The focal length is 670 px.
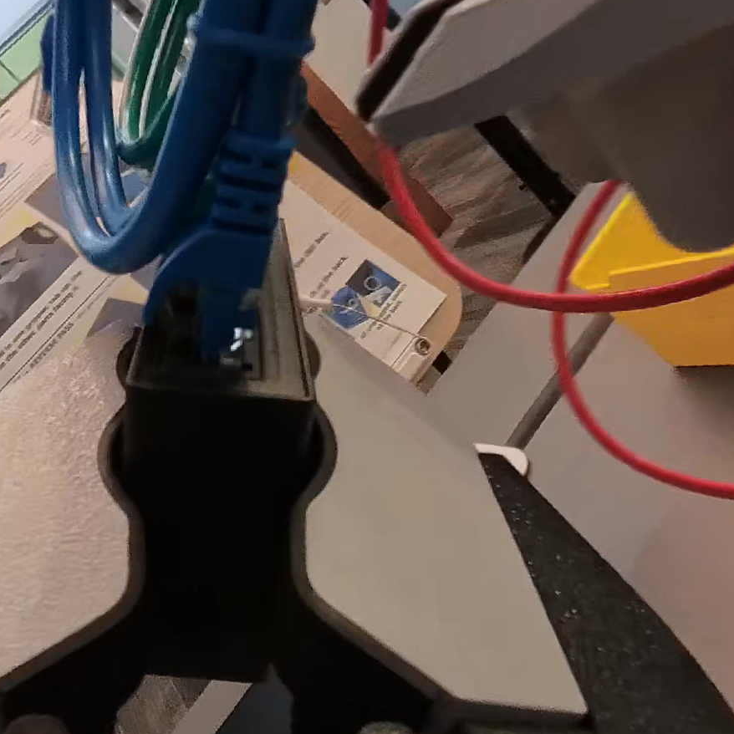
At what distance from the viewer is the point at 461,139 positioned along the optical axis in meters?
4.39

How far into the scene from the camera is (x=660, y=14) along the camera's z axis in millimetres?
108

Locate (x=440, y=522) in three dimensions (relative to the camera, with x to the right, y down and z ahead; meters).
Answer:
(0.007, 0.019, 0.086)

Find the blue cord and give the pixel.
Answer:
[238,194]

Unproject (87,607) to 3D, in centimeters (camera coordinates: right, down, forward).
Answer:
(-3.0, 2.5, 6.6)

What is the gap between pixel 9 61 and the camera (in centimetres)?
395.5

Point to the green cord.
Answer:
(173, 20)

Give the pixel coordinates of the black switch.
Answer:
(221, 429)

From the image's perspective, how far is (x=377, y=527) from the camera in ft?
0.27

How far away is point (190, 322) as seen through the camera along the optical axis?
0.09 m

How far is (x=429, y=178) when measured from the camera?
170.09 inches

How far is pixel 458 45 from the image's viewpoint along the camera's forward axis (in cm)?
11.7

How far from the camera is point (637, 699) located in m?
0.07
